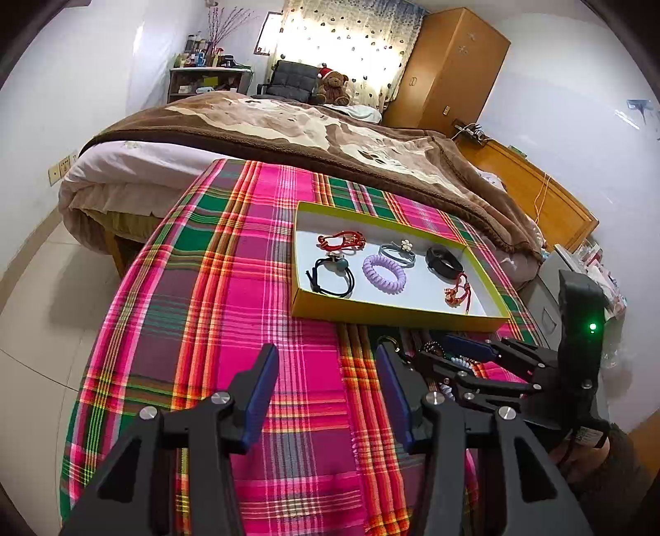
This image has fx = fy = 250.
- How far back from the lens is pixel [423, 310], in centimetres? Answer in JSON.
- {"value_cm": 21.9}
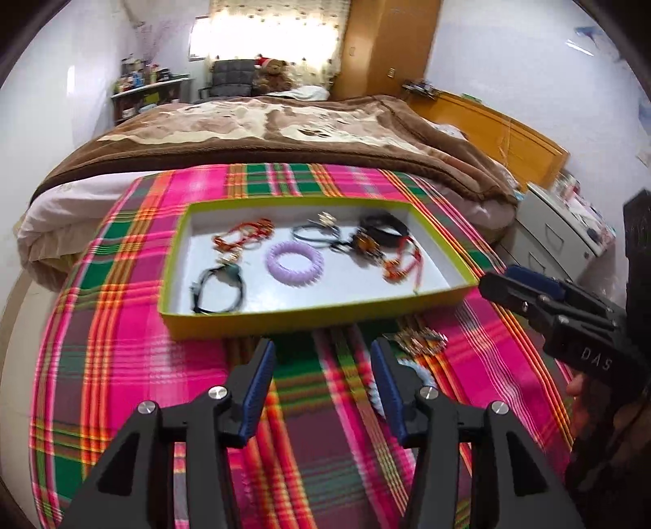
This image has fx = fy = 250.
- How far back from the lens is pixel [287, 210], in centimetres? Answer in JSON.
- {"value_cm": 27.3}
